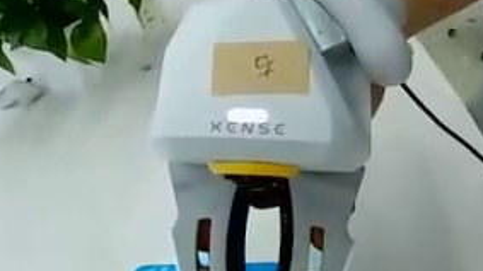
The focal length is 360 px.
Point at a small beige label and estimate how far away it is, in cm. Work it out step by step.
Location: (273, 67)
Opposite edges: (212, 68), (309, 68)
Size in the image = 309 - 212 = 97 px
True size ≈ 2.6 cm
Distance from the camera = focal length · true size / size in the image = 360 · 2.6 / 97 = 9.6 cm
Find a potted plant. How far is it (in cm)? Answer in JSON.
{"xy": [43, 4], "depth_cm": 41.6}
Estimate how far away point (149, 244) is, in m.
0.347
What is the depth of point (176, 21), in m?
0.737
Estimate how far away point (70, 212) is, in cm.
39.0
